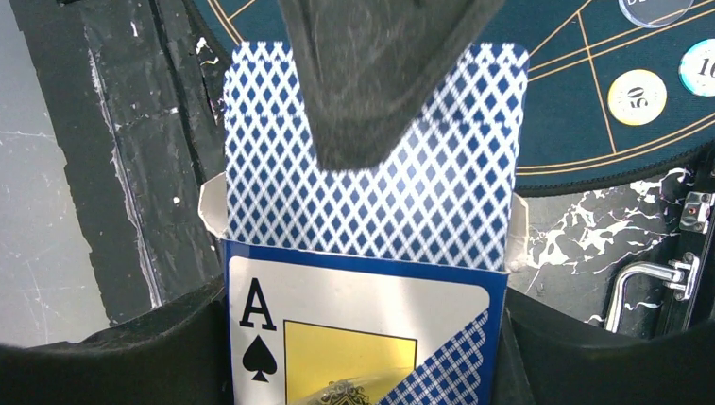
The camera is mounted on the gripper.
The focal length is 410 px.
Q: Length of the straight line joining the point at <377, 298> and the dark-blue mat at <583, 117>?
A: 288 millimetres.
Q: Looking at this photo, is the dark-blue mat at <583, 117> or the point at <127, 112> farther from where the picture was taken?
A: The point at <127, 112>.
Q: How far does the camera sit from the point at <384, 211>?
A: 81 millimetres.
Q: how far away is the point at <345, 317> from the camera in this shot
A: 87 millimetres.
